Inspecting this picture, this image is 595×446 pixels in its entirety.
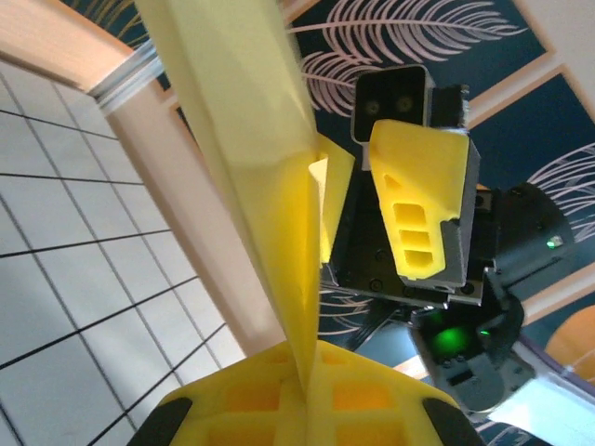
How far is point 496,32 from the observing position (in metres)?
0.625

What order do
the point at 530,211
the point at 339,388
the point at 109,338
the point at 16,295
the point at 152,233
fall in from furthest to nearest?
1. the point at 152,233
2. the point at 109,338
3. the point at 16,295
4. the point at 530,211
5. the point at 339,388

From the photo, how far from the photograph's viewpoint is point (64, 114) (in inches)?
23.07

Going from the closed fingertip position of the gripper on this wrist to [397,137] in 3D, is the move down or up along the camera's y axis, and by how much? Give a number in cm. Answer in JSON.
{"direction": "up", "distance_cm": 6.3}

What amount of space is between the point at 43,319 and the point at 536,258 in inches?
17.01

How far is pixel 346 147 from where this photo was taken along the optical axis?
694 mm

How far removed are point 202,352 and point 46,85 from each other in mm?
494

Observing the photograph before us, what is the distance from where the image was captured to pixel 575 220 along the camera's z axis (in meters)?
0.629

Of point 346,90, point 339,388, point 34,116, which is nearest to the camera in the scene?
point 339,388

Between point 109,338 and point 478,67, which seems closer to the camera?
point 109,338

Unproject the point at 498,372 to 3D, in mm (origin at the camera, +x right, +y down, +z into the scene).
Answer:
(144, 104, 258)

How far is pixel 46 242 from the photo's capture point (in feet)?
1.368

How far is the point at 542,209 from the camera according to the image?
0.755ft

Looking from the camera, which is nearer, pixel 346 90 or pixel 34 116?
pixel 34 116

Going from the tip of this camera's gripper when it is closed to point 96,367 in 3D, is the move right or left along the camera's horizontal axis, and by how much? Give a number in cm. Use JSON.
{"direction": "left", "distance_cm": 21.3}

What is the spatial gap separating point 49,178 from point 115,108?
1.103ft

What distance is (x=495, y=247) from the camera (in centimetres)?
17.1

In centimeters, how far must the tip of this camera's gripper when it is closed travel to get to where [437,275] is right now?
7.9

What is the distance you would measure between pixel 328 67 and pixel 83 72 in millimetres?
457

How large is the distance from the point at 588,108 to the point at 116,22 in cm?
81.1

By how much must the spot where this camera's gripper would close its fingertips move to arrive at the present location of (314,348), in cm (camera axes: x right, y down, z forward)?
(0.3, -0.6, -1.1)

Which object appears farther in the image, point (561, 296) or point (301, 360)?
point (561, 296)

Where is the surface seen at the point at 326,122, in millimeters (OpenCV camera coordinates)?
(59, -197, 703)

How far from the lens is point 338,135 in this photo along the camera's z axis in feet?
2.291

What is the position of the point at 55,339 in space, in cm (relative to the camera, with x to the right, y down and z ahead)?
(-23.9, 11.4, 36.2)

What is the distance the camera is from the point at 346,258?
192 millimetres

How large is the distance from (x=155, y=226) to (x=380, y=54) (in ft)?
1.669
